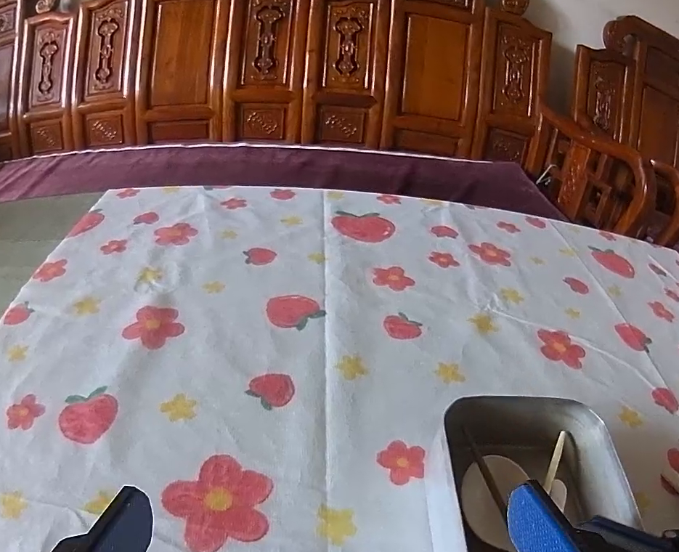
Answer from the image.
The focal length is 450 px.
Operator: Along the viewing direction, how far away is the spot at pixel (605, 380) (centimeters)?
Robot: Its depth is about 36.8 cm.
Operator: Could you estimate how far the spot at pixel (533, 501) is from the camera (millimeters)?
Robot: About 92 mm.
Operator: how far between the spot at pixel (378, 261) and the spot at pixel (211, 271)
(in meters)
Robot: I'd say 0.179 m.
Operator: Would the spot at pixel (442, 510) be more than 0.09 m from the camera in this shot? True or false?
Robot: true
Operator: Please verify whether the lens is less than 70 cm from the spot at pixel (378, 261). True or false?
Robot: true
